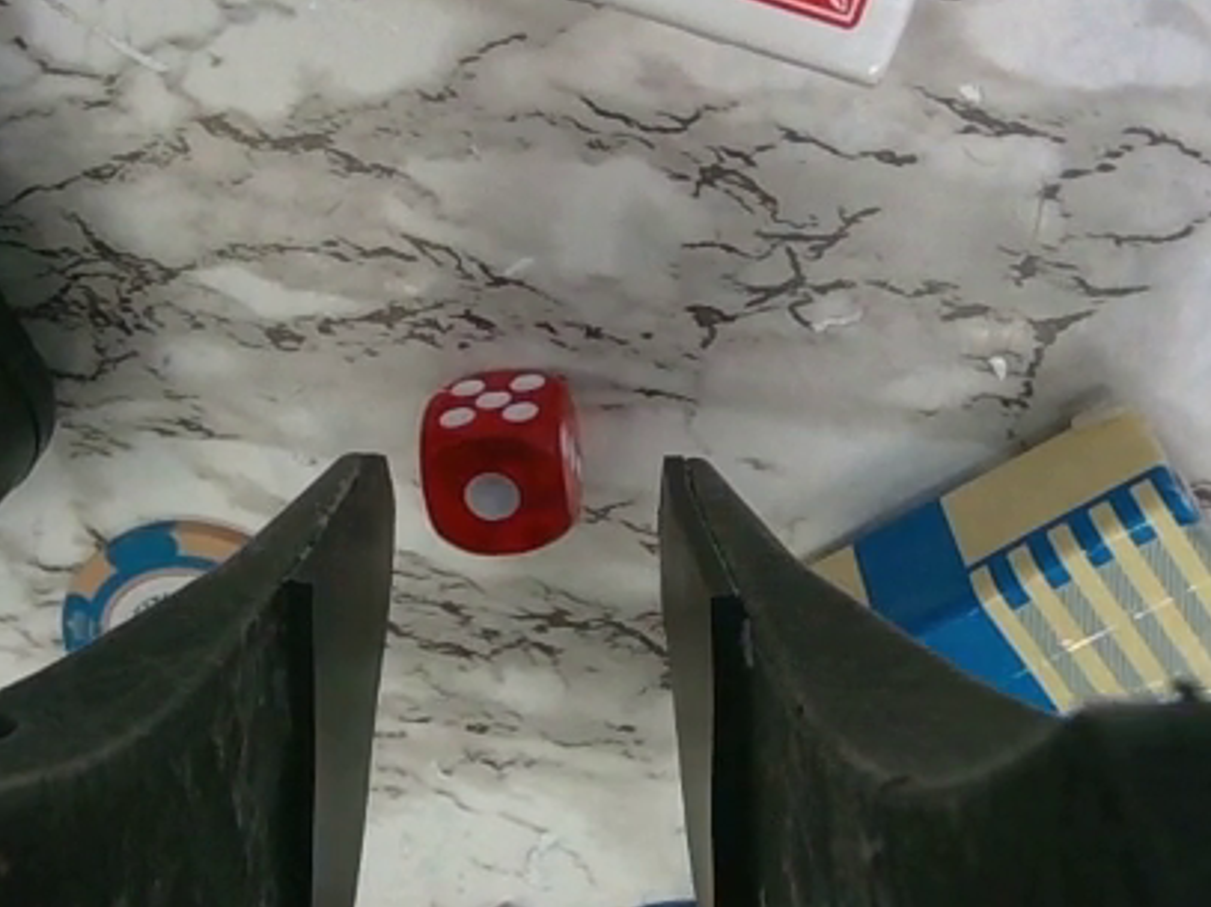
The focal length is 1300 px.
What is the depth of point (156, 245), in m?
0.163
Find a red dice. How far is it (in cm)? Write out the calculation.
Location: (501, 417)
Opposite edges: (501, 373), (501, 554)
Size in the image = 554 - 373 = 181 px
True size ~ 2.3 cm
Distance = focal length * true size / size in the image = 1300 * 2.3 / 181 = 16.5 cm
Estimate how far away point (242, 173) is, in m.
0.159
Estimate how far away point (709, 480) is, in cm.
13.3
